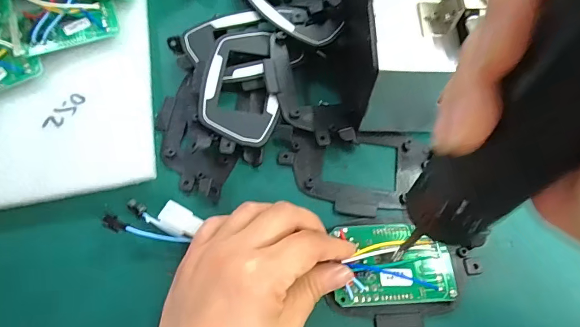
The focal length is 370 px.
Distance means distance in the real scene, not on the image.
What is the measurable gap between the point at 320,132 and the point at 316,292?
0.113 m

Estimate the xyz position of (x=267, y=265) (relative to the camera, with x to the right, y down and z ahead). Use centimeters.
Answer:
(-1.1, 5.0, 18.2)

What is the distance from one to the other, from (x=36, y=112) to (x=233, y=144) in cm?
15.3

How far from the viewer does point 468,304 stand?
9.27 inches

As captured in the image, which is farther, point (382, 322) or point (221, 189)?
point (221, 189)

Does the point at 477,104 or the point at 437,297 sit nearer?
the point at 477,104

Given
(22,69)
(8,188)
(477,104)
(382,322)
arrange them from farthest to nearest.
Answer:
(22,69)
(8,188)
(382,322)
(477,104)

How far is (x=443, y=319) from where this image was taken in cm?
23.4

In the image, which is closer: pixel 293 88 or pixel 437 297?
pixel 437 297

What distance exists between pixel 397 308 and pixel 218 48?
22.8 cm

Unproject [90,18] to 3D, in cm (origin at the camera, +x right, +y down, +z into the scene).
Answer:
(-16.6, -12.0, 31.0)

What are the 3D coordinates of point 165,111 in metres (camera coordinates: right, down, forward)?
(-0.097, -0.040, 0.292)

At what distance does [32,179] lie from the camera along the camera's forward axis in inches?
10.46

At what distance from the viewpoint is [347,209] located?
261mm

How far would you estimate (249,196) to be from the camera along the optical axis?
268 millimetres

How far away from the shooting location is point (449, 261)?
240mm

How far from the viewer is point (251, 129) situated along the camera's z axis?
27.1 centimetres

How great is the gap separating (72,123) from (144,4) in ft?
0.416

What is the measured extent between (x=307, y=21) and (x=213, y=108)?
0.109 meters

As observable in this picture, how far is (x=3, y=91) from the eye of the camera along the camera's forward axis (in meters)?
0.285

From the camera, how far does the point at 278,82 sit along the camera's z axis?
28.6 cm

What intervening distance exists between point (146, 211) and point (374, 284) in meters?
0.159

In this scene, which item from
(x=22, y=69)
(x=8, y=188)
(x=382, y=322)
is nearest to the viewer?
(x=382, y=322)
